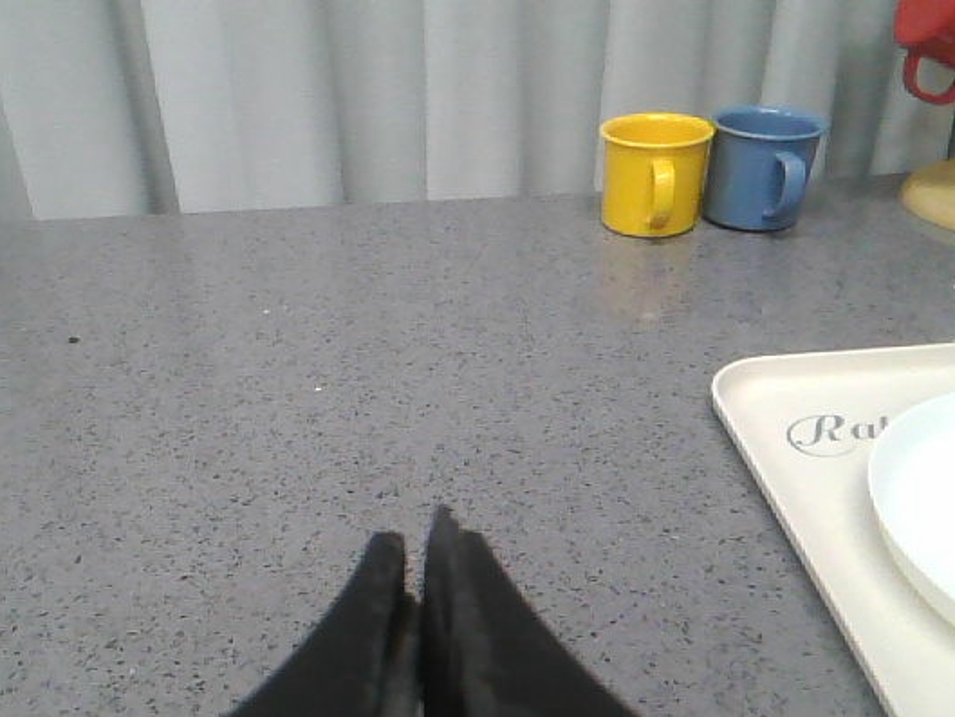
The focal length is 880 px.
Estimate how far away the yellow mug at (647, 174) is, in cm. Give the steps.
Real size ≈ 6.8 cm
Edge pixels: (603, 174), (704, 174)
Size in the image = 704 − 603 = 101 px
Depth = focal length × real size / size in the image = 880 × 6.8 / 101 = 59.2 cm
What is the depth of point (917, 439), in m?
0.381
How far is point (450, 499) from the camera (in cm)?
38.6
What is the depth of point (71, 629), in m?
0.332
